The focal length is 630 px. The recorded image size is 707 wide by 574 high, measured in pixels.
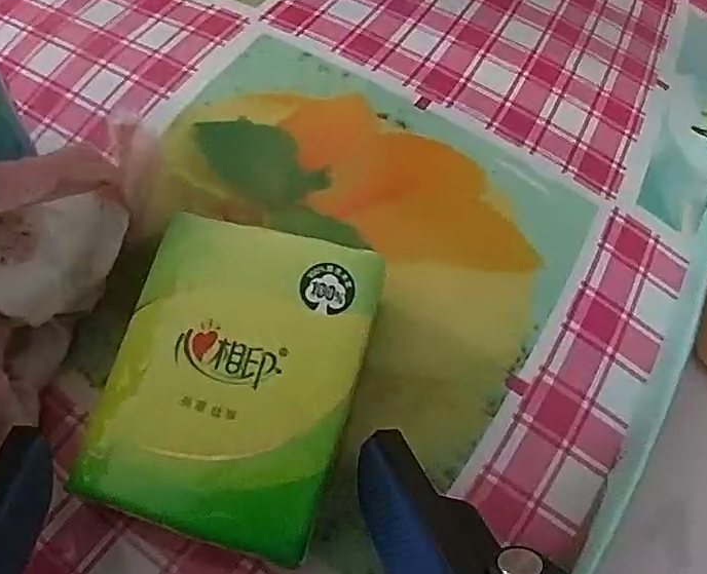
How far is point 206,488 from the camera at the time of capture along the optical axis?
0.11 meters

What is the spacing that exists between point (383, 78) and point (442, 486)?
116mm

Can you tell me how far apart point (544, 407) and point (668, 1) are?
0.18 m

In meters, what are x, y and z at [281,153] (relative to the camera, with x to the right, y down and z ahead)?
(-0.019, -0.036, 0.167)

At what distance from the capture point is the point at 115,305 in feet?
0.48

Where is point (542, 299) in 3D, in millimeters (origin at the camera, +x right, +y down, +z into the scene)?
(48, 3, 153)

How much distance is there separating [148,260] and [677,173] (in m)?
0.16

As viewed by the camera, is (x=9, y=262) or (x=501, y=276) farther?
(x=501, y=276)

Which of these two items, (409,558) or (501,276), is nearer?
(409,558)

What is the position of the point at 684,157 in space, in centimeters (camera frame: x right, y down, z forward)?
(10.9, -3.9, 18.1)

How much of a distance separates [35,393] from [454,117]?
134 millimetres

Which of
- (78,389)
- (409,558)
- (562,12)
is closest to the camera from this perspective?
(409,558)

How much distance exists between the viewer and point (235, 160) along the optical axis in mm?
166

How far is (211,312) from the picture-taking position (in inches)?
4.76

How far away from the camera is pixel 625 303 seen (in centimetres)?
15.5

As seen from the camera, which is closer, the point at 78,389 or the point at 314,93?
the point at 78,389

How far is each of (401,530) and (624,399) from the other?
0.08 metres

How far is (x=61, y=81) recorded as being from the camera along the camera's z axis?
0.18 m

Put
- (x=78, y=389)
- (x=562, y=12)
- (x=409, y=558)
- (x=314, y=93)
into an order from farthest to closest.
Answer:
(x=562, y=12), (x=314, y=93), (x=78, y=389), (x=409, y=558)

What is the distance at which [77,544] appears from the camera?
0.12 m

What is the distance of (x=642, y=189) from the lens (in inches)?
6.82

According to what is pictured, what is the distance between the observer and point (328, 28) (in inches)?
7.54

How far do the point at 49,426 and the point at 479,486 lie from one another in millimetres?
98
